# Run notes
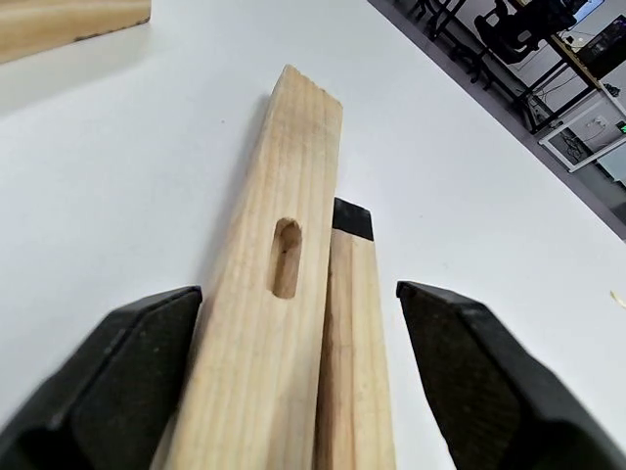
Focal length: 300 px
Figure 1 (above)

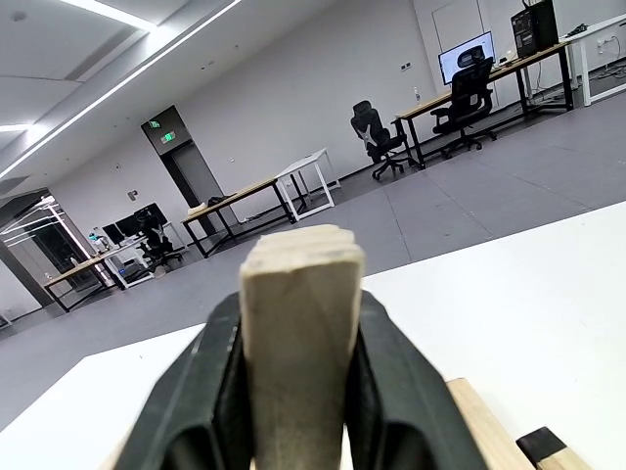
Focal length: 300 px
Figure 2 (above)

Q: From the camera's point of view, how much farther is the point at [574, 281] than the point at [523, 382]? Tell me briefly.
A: Depth difference is 56 millimeters.
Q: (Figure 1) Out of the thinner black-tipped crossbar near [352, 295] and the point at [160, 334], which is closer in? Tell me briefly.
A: The point at [160, 334] is closer.
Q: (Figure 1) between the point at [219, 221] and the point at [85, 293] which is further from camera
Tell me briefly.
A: The point at [219, 221] is the farther one.
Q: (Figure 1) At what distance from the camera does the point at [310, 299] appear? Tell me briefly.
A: The depth is 102 millimeters.
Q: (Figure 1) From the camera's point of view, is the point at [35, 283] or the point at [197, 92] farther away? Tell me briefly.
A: Farther: the point at [197, 92]
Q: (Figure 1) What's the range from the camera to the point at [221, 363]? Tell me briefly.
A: Approximately 80 millimeters.
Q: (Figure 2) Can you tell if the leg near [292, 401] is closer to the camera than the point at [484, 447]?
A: yes
